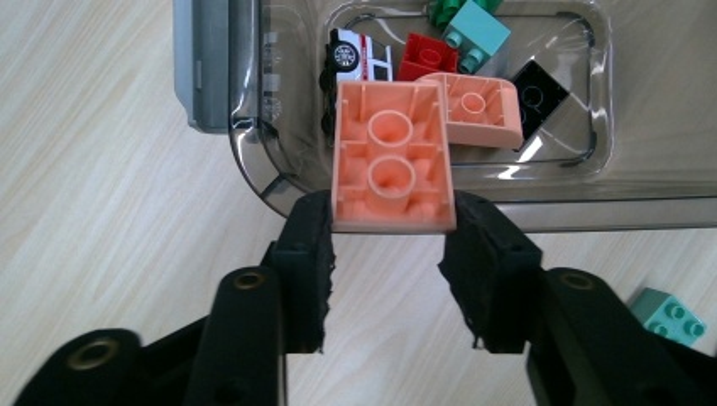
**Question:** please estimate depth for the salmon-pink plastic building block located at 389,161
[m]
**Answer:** 0.101 metres.

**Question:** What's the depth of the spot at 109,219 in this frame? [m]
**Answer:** 0.242 metres.

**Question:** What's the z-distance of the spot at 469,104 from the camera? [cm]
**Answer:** 19.5 centimetres.

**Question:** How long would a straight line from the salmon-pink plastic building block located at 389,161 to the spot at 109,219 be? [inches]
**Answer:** 8.9 inches.

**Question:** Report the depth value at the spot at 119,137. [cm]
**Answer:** 24.3 centimetres.

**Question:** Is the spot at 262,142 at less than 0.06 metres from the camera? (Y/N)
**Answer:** N.

